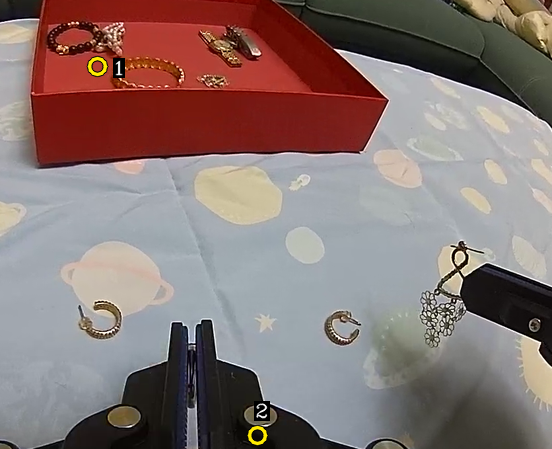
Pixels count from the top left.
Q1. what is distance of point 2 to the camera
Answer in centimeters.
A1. 7 centimetres

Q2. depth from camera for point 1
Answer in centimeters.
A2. 30 centimetres

